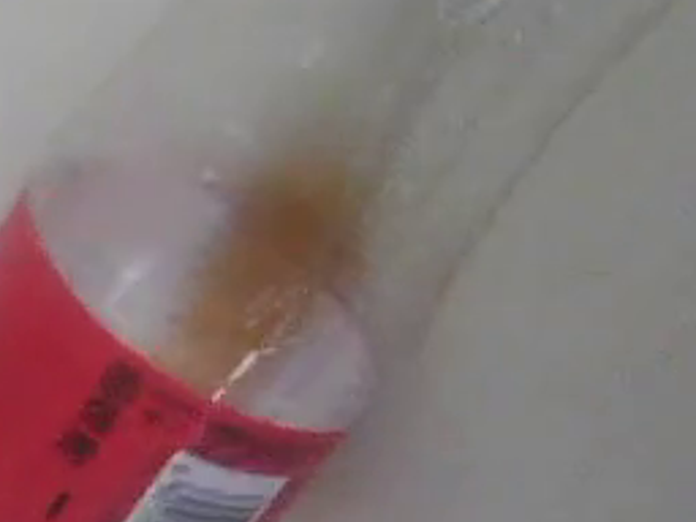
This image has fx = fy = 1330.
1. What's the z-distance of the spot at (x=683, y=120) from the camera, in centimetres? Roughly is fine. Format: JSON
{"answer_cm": 21}
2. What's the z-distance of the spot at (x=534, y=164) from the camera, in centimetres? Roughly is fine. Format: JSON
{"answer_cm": 22}
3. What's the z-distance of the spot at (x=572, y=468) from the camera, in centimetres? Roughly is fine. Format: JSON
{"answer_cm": 22}
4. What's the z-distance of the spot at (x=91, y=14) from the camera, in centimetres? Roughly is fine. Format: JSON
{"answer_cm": 25}
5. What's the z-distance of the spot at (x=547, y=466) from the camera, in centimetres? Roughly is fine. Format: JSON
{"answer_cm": 22}
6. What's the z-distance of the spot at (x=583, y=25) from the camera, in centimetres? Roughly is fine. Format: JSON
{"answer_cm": 22}
